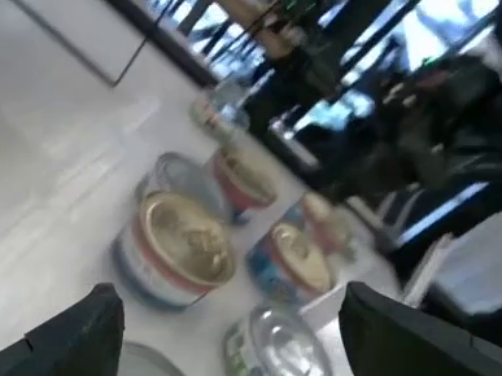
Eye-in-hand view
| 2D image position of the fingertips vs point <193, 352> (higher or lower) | higher |
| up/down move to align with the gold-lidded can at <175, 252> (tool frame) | 5.4 cm down |
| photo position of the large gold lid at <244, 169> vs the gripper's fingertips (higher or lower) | higher |
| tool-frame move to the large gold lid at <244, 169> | 4.6 cm right, 3.6 cm down, 35.6 cm forward |
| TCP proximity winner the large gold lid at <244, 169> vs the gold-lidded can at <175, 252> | gold-lidded can |
